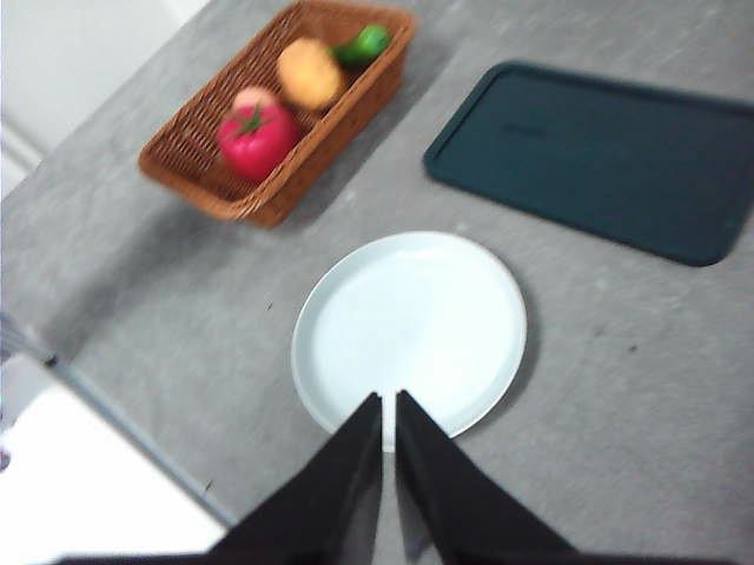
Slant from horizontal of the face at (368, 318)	1°
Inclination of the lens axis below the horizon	53°
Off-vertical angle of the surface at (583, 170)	89°
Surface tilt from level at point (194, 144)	77°
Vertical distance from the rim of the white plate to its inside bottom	0.013 m
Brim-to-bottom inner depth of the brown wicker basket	0.053 m
